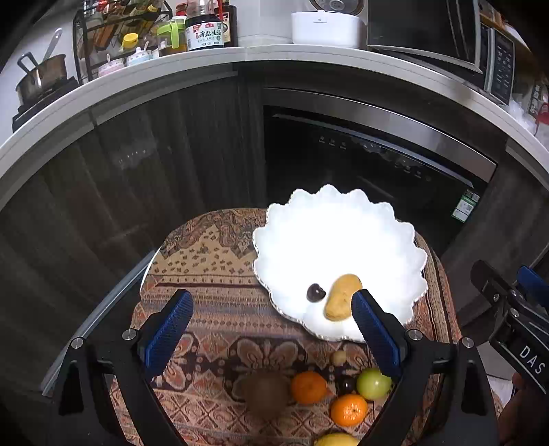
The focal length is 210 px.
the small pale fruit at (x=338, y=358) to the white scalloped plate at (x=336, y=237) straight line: 8.7 in
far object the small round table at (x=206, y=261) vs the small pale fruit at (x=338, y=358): the small round table
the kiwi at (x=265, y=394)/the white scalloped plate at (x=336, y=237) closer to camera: the kiwi
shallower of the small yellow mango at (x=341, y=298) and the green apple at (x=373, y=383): the green apple
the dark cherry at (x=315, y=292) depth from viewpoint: 11.7 in
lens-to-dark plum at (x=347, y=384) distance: 8.1 in
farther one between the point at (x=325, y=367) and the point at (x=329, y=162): the point at (x=329, y=162)
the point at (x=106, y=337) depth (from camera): 14.2 in
